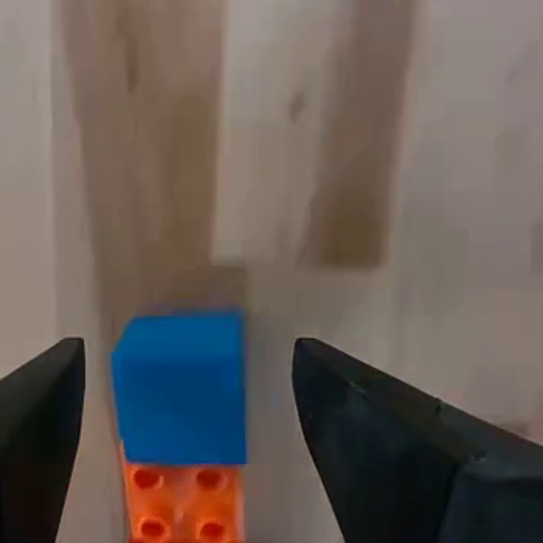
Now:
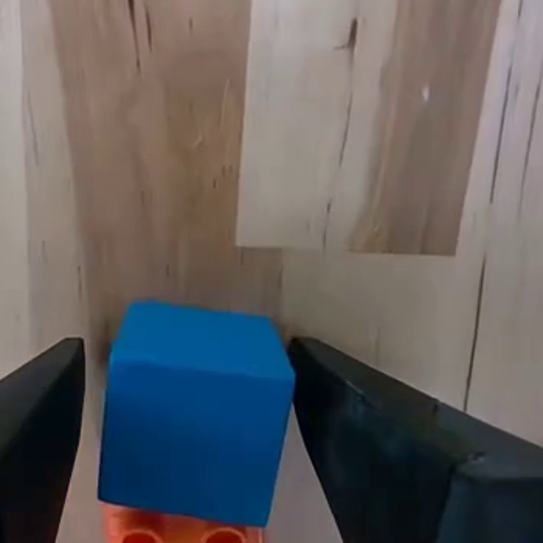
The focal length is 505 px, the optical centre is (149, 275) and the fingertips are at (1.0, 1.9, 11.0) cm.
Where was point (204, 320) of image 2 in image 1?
[185, 319]
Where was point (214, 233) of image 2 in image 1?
[194, 253]
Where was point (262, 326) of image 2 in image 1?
[230, 323]
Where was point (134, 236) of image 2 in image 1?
[134, 255]
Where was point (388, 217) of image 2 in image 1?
[329, 239]
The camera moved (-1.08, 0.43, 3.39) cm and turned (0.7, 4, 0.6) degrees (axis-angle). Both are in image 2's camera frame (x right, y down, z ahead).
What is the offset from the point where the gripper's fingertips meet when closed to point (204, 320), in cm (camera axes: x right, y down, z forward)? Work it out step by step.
Same point in image 1: (185, 319)
Lens distortion: small
With the camera's turn undone = (185, 319) rotated by (-0.7, -4, -0.6) degrees = (150, 325)
Parallax in x = 150 - 204 = -54 px
Pixels from centre = 150 - 149 = 1 px
Depth = (focal length × move right - pixels from centre × move ahead) / parallax = (505 × (-1.08) - 1 × 3.39) / (-54) = (-545.4 - 3.39) / (-54) = -548.79 / (-54) = 10.2 cm
Right of the camera = (x - centre x) × depth / focal length = (204 - 149) × 10.2 / 505 = 1.1 cm
Down from the camera = (y - centre y) × depth / focal length = (320 - 275) × 10.2 / 505 = 0.9 cm
Offset = (right, down, depth) - fingertips = (1.1, 0.9, 10.2) - (1.0, 1.9, 11.0) = (0.1, -1.0, -0.8) cm
Between the fingers? maybe
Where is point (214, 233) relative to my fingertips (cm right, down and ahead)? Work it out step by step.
Same point in image 1: (194, 253)
Lens distortion: small
With the camera's turn undone = (194, 253) rotated by (-0.7, -4, -0.6) degrees = (158, 259)
Parallax in x = 158 - 214 = -56 px
Pixels from centre = 158 - 149 = 9 px
Depth = (focal length × move right - pixels from centre × move ahead) / parallax = (505 × (-1.08) - 9 × 3.39) / (-56) = (-545.4 - 30.51) / (-56) = -575.91 / (-56) = 10.3 cm
Right of the camera = (x - centre x) × depth / focal length = (214 - 149) × 10.3 / 505 = 1.3 cm
Down from the camera = (y - centre y) × depth / focal length = (233 - 275) × 10.3 / 505 = -0.9 cm
Offset = (right, down, depth) - fingertips = (1.3, -0.9, 10.3) - (1.0, 1.9, 11.0) = (0.3, -2.8, -0.7) cm
Between the fingers? no
